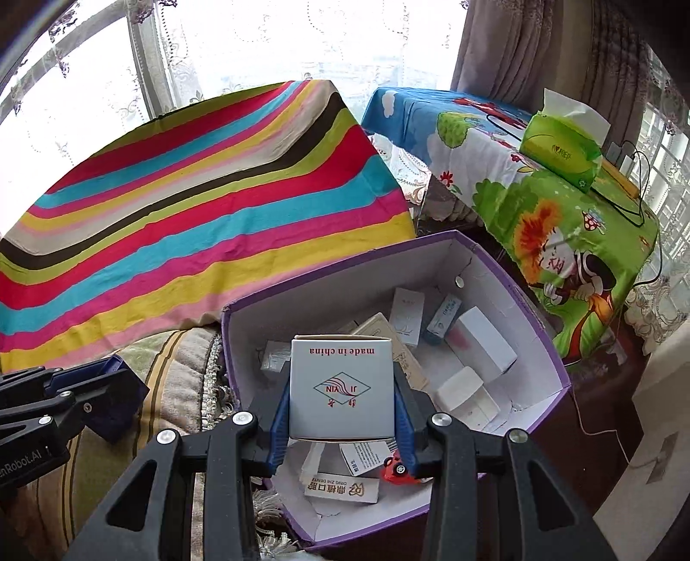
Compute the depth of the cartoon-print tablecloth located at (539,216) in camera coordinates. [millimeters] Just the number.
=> 269
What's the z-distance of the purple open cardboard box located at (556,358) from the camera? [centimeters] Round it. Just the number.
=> 20
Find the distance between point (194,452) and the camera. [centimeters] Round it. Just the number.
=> 6
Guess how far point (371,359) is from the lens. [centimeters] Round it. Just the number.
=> 10
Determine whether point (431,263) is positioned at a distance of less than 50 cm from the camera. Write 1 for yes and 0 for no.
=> 1
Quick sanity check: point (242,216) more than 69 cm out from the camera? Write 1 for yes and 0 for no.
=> 0
